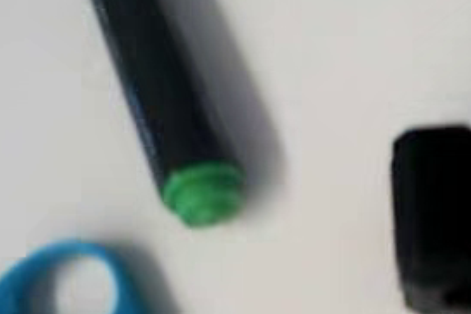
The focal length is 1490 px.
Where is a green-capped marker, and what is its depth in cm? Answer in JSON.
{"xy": [199, 180], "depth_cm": 28.3}
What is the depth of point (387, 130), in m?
0.303
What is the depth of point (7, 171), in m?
0.312
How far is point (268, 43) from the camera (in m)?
0.310
